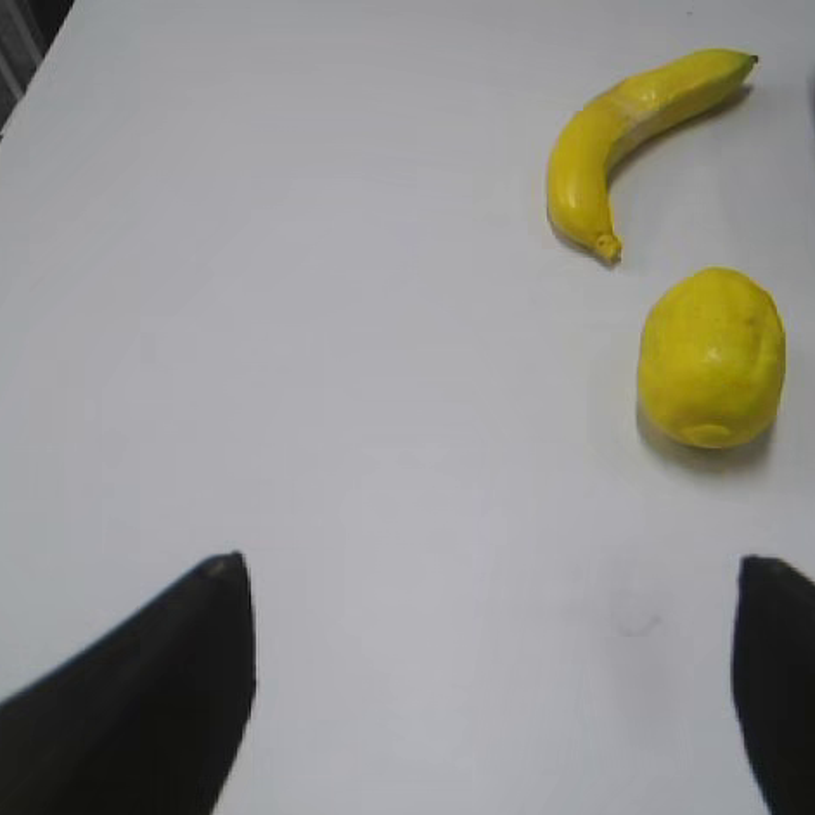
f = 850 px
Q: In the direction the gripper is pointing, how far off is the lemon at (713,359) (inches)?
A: 9.1 in
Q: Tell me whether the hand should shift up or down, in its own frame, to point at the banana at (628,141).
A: up
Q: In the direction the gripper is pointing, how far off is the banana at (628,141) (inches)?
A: 15.9 in
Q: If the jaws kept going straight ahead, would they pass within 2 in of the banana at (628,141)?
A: no
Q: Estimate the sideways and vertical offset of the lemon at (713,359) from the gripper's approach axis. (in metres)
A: 0.093 m to the right / 0.037 m down
